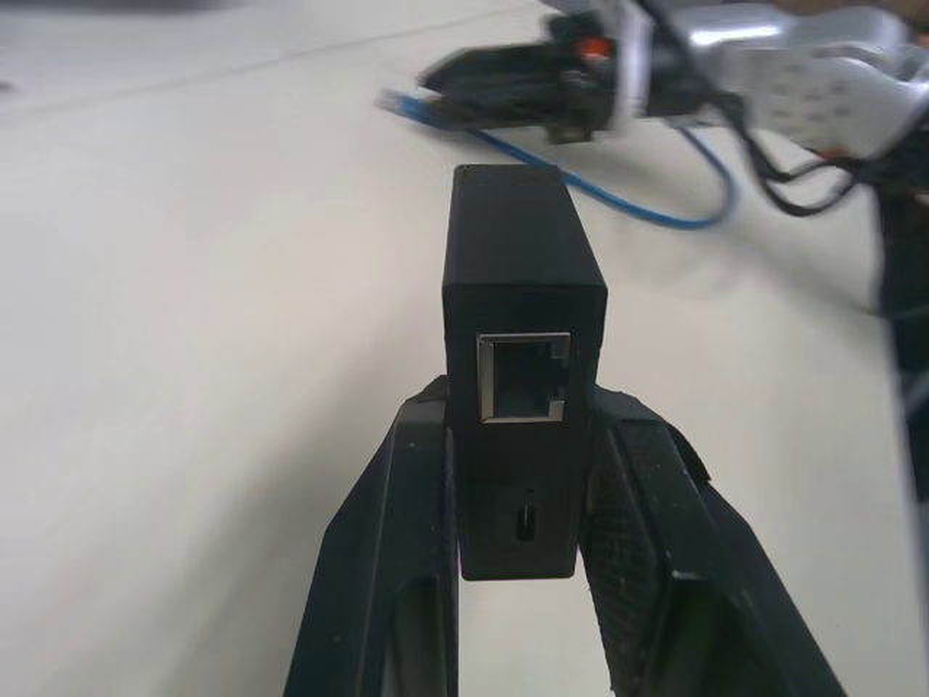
Q1. What would the box measure tip to tip? In centimeters, please. Use a full sentence.
A1. The object referred to as the box is roughly 7.3 cm long.

Q2. Verify: width of the box > 3.7 cm? (Y/N)
A2. N

